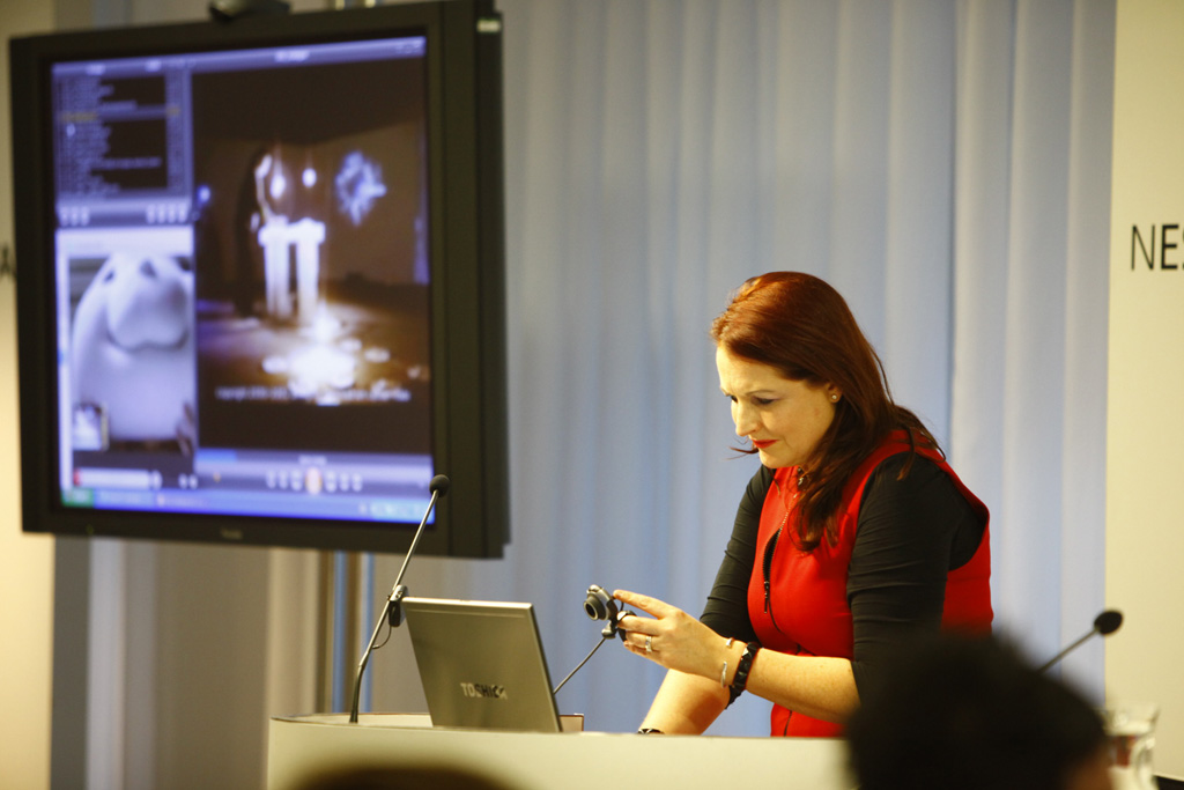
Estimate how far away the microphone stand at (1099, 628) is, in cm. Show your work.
Endpoints: (1041, 672), (1121, 611)
Actual size ≈ 15.0 cm
Apparent size = √((1121 - 1041)² + (672 - 611)²) = 101 px
Focal length ≈ 3020 px
Depth = focal length · actual size / apparent size = 3020 · 15.0 / 101 = 448.5 cm
